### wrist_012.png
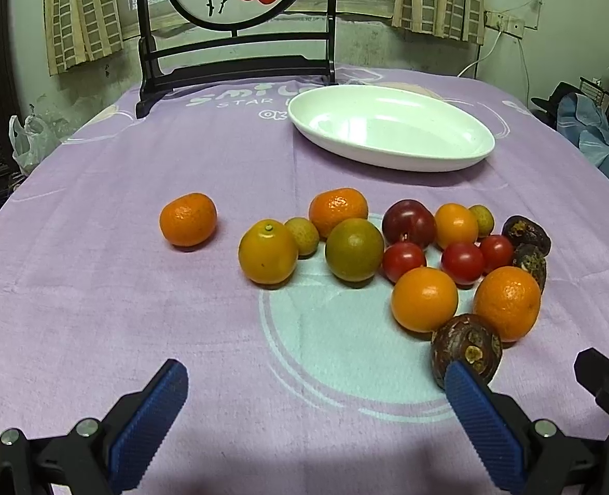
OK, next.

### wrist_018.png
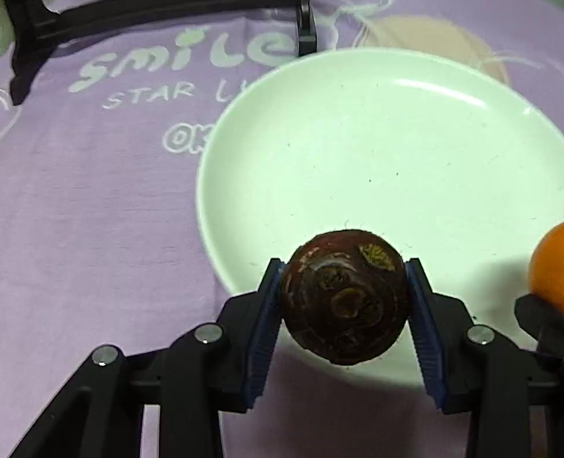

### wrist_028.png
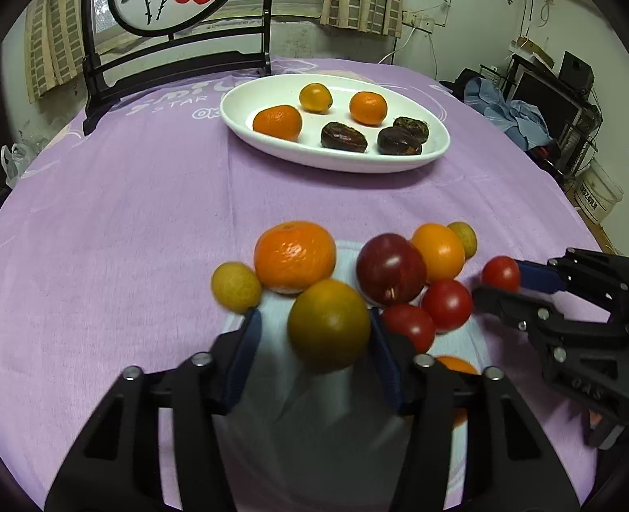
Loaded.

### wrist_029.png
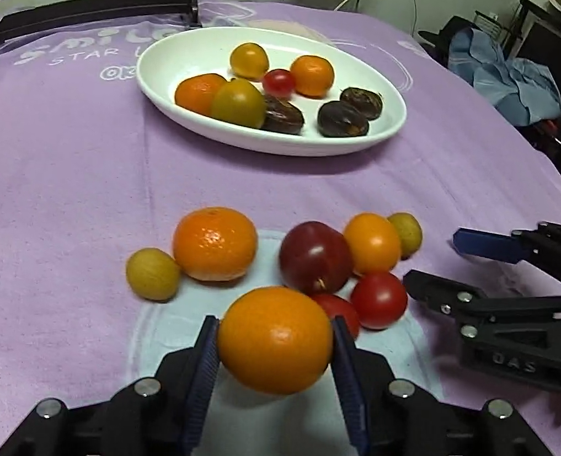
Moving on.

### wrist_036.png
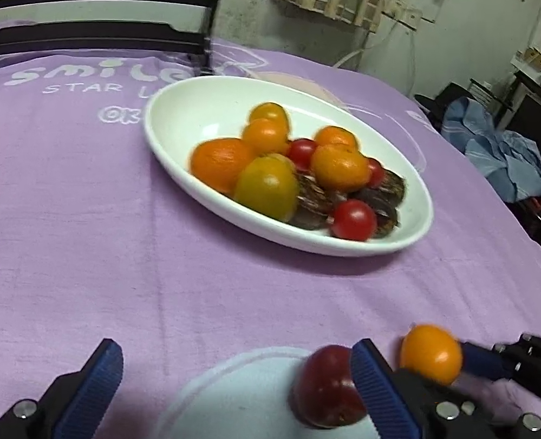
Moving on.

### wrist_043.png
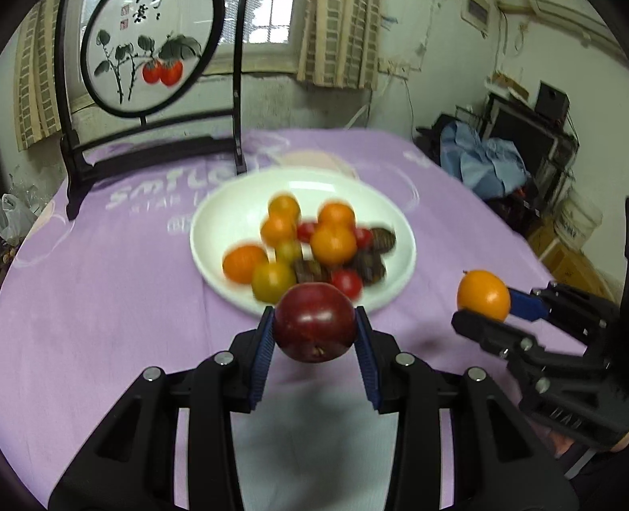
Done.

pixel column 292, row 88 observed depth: 862 mm
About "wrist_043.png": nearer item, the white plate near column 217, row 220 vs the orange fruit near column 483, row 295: the orange fruit
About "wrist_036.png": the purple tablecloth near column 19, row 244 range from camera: 148 mm
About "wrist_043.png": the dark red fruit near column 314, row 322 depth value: 96 mm
